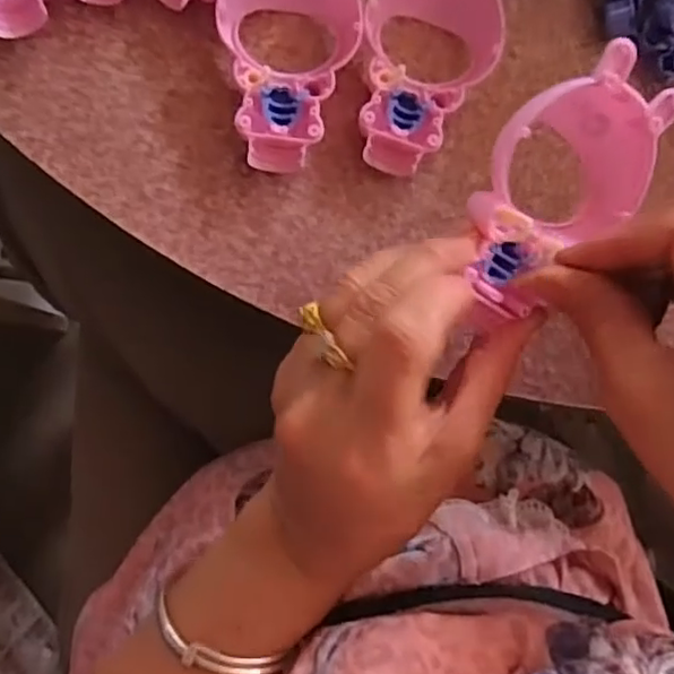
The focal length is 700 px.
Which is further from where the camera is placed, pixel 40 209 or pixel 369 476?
pixel 40 209

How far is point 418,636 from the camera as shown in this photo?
24.5cm

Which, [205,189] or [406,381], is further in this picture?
[205,189]

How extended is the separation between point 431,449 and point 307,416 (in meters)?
0.05

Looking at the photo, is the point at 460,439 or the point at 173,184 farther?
the point at 173,184

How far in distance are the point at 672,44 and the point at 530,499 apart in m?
0.23

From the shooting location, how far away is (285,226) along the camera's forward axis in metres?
0.31

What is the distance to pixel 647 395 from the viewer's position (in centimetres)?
22.1

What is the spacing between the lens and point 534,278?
24.0 cm

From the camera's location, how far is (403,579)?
0.31 metres

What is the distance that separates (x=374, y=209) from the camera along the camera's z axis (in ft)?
1.03

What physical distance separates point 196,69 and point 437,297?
0.17 meters

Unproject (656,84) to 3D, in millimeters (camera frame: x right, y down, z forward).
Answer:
(153, -121, 335)

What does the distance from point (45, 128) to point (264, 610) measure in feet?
0.72

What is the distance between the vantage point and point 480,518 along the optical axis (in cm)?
33.2

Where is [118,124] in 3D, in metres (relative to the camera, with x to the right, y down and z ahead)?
(-0.096, -0.093, 0.299)

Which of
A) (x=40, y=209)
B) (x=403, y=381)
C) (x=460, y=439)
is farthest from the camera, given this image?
(x=40, y=209)

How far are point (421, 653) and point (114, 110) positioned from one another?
249mm

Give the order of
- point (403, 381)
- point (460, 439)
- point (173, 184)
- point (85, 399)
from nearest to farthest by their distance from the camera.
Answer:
point (403, 381) < point (460, 439) < point (173, 184) < point (85, 399)

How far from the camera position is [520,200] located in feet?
1.06

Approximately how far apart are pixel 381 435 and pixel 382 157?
0.465 feet

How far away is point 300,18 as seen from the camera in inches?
12.56

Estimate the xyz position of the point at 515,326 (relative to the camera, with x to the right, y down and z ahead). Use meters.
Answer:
(0.064, -0.004, 0.253)
